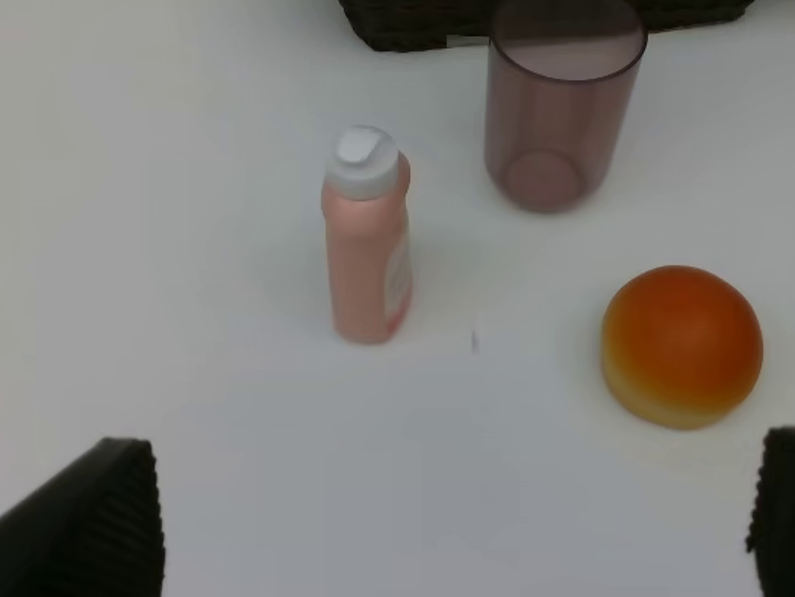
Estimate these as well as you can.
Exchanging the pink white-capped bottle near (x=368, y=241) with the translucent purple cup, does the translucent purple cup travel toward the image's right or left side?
left
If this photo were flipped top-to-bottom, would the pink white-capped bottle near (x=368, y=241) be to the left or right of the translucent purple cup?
left
